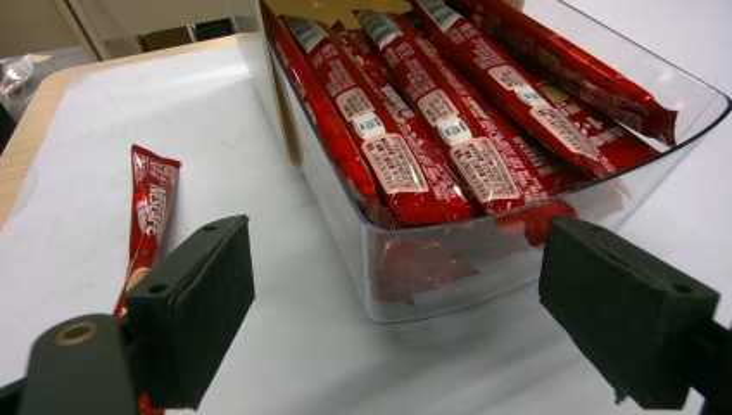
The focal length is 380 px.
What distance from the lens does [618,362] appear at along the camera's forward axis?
0.239 feet

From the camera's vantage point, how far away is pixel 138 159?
0.652ft

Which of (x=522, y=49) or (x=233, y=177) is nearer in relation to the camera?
(x=522, y=49)

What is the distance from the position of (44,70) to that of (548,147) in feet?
7.458

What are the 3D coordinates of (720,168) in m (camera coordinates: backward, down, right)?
(-0.196, -0.021, 0.186)

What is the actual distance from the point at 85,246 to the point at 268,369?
12.0cm

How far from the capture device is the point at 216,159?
0.226m

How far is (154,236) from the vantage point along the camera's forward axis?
162mm

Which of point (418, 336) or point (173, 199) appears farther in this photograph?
point (173, 199)

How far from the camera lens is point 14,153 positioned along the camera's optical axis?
0.283 meters

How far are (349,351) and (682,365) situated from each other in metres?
0.100

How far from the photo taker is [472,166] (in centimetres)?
12.4

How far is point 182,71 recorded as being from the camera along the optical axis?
0.317 meters

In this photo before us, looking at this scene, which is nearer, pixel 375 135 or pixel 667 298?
pixel 667 298

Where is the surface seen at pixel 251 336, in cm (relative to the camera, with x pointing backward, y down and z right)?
(-14.6, 5.0, -4.5)

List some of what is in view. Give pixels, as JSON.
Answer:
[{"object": "clear plastic tray", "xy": [482, 260]}]

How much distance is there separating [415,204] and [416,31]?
0.342ft

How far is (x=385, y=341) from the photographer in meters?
0.141
